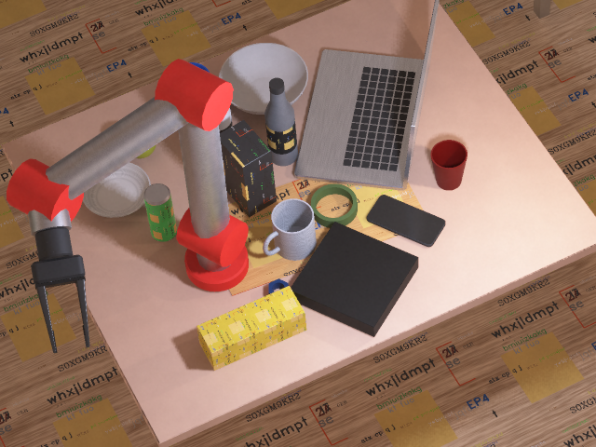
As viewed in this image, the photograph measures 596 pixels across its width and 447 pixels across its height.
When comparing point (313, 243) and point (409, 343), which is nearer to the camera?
point (313, 243)

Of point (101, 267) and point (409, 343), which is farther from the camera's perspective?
point (409, 343)

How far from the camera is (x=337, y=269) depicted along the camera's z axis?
4.03 meters

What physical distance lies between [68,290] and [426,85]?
4.140ft

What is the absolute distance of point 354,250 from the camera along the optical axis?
405.0cm

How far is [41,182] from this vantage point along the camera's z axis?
370.2 cm

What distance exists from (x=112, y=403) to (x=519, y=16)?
1579 millimetres

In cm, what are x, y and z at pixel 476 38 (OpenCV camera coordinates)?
(48.1, -49.8, 554.6)

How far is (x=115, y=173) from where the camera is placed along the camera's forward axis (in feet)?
13.88

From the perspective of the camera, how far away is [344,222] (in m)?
4.12

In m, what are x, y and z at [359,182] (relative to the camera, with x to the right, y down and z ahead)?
(0.126, -0.084, 4.177)

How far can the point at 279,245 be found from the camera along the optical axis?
4.07 m

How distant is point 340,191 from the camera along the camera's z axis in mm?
4166

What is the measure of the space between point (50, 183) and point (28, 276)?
4.956 ft

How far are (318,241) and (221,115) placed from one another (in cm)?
52.8

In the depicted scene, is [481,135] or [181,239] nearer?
[181,239]

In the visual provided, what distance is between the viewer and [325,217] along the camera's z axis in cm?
411.6

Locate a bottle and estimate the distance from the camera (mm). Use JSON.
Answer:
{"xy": [280, 126], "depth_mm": 4120}

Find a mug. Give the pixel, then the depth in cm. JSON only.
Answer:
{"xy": [291, 230], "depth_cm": 412.6}
